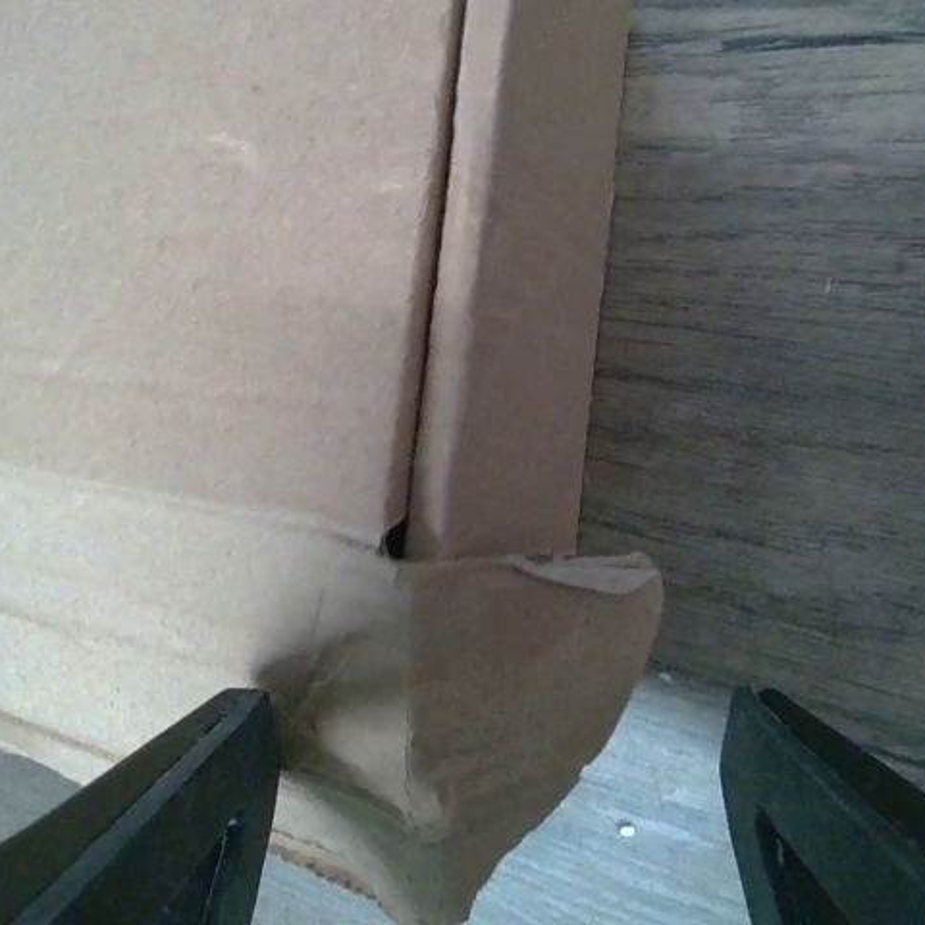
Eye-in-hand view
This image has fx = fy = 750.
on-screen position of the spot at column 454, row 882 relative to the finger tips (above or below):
below
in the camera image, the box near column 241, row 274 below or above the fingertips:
above
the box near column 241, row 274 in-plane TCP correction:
3 cm to the left, 5 cm up
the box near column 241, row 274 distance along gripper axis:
2 cm
